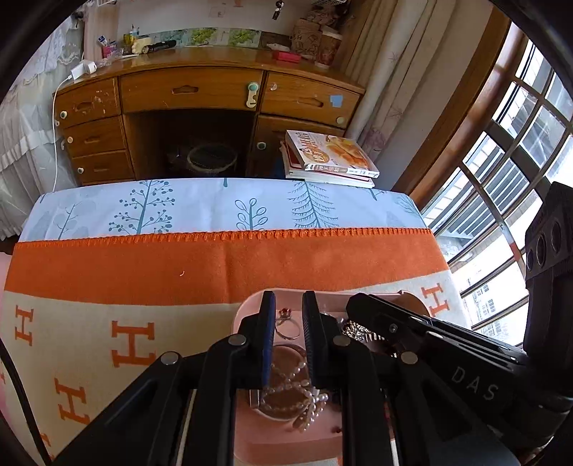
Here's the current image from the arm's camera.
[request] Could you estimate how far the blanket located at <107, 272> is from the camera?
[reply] 16.5 centimetres
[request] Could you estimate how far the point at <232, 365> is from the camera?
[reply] 6.4 centimetres
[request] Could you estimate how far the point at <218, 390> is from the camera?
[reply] 5.1 centimetres
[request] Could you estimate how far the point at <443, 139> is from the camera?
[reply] 47.7 centimetres
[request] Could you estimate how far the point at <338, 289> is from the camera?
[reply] 21.6 centimetres
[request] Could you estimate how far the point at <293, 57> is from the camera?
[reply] 58.3 centimetres
